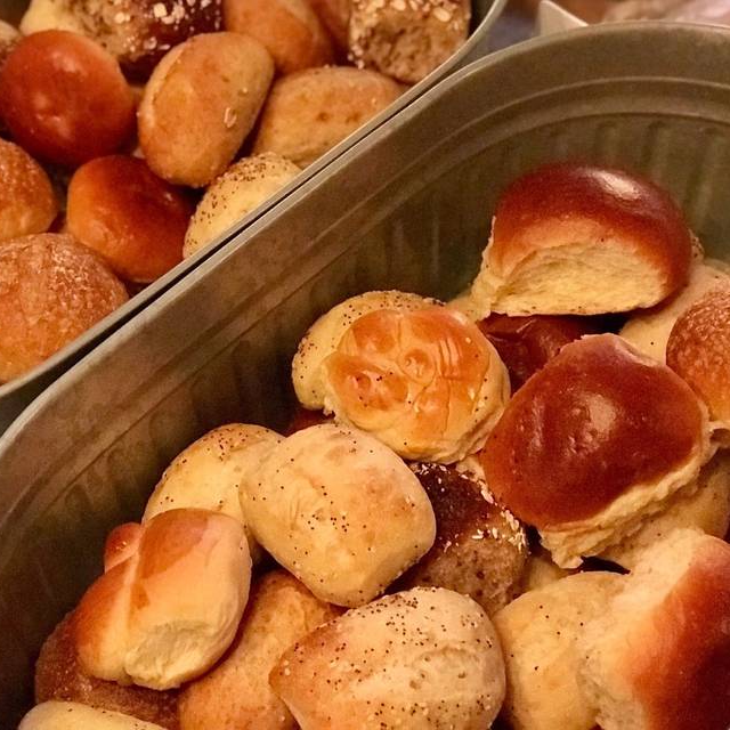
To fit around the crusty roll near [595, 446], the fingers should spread 63 mm.
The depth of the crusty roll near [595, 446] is 460 mm.
